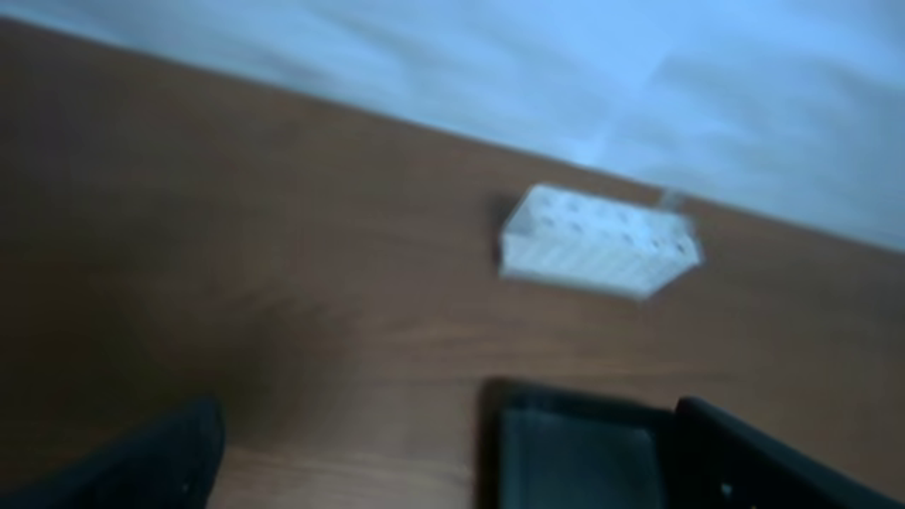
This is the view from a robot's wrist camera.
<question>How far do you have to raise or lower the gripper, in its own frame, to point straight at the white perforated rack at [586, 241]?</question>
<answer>Down by 113 millimeters.</answer>
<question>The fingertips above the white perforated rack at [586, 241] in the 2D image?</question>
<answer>No.</answer>
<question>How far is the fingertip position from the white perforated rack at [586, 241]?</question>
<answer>379 millimeters.</answer>
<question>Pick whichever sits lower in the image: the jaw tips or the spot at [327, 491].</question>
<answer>The spot at [327, 491].</answer>
